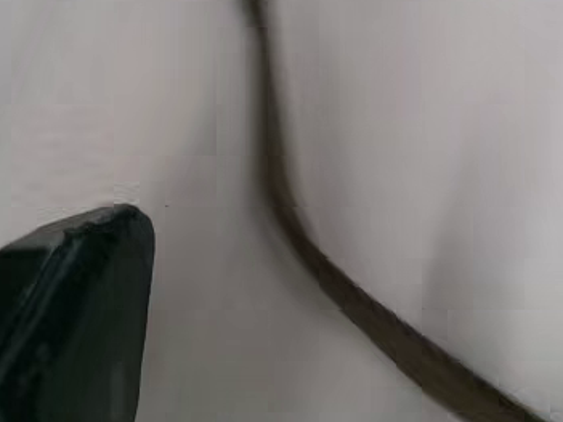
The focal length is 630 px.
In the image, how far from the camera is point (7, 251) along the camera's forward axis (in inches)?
2.78

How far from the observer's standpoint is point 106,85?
17.5 cm

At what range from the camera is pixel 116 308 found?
81 mm

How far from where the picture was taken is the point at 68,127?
17.3cm

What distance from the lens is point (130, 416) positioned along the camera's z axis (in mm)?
86

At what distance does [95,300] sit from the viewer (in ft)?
0.239

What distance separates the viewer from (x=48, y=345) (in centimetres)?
6.2

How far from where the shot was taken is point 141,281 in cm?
9.5

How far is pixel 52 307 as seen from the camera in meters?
0.064
